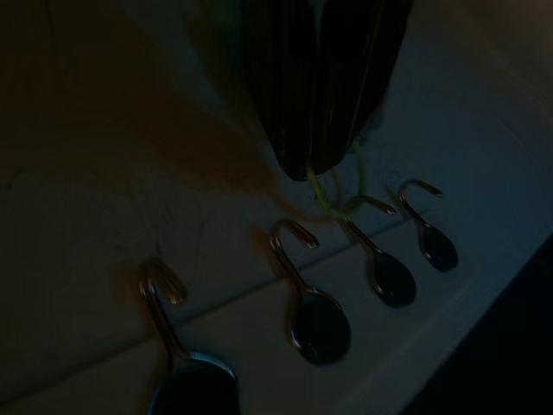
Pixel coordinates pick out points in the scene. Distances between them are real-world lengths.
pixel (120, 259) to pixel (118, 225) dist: 0.01 m.
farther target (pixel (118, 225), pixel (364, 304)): Pixel (364, 304).
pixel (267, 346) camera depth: 0.09 m.
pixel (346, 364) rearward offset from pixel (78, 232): 0.02 m.
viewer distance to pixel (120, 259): 0.08 m.
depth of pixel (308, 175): 0.10 m.
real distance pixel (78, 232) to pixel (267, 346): 0.05 m.
